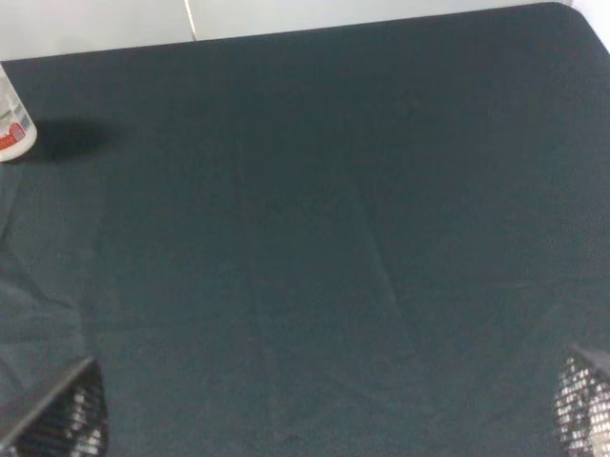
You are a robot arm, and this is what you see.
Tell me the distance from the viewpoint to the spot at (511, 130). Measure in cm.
54.0 centimeters.

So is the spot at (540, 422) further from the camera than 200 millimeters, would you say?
Yes.

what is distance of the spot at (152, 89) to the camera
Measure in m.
0.599 meters.

